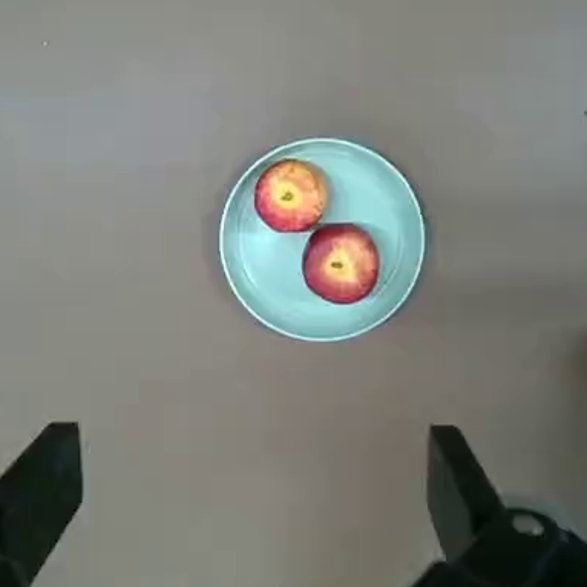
Q: If the gripper were to line up with the apple near (339, 255), would it shift left or right?
A: right
Q: would 60 cm of forward travel leave the gripper short of the apple near (339, 255)
Reply YES or NO.
A: NO
